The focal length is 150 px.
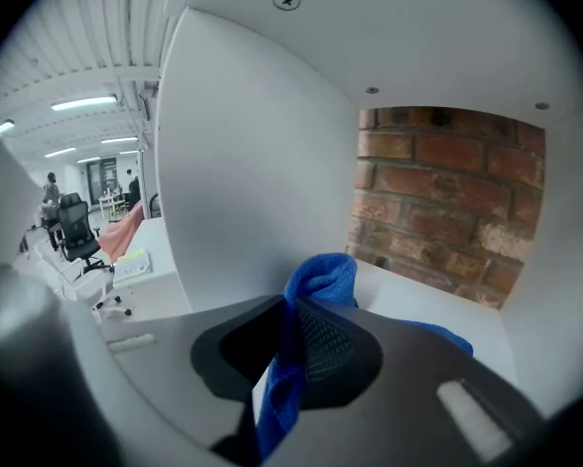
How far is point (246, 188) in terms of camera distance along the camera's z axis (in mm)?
91

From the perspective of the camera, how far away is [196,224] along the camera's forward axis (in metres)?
0.075

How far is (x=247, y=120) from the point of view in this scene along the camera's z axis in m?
0.076

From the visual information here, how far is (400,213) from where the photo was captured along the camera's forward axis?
23.6 centimetres

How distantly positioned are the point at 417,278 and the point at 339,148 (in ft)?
0.914

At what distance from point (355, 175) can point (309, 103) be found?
0.126m

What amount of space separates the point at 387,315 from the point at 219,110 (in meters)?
0.218

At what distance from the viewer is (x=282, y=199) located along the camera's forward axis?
0.378ft

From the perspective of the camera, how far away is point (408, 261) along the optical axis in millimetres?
242

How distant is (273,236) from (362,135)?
0.277m

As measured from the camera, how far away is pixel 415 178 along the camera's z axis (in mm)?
201

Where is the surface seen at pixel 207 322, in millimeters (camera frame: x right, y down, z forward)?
(-40, 44, 61)

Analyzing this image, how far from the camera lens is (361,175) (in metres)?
0.271

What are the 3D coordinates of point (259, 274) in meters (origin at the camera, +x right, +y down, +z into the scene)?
(-0.027, 0.034, 0.120)

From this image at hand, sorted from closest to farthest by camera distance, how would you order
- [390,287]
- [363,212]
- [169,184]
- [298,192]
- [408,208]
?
[169,184] < [298,192] < [390,287] < [408,208] < [363,212]

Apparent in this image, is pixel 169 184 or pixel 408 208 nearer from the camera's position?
pixel 169 184

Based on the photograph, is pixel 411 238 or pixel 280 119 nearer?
pixel 280 119

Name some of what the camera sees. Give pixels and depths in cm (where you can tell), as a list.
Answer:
- white shelf board (426,295)
- crumpled blue cloth (322,276): 11.7 cm
